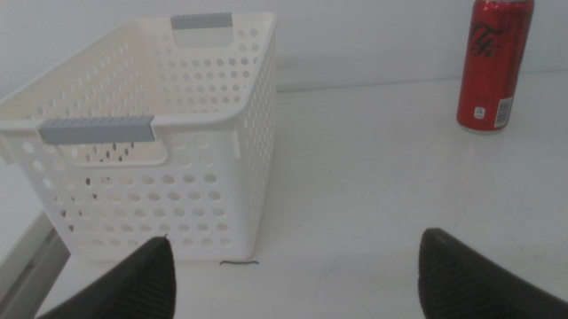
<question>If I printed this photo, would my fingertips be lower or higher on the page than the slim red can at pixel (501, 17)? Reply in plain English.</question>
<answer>The fingertips are lower in the photo.</answer>
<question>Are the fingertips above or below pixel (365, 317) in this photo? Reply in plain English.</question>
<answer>In the photo, the fingertips are above pixel (365, 317).</answer>
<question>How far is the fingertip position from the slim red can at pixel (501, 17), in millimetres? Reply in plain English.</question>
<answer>The gap from the gripper tips to the slim red can at pixel (501, 17) is around 364 mm.</answer>
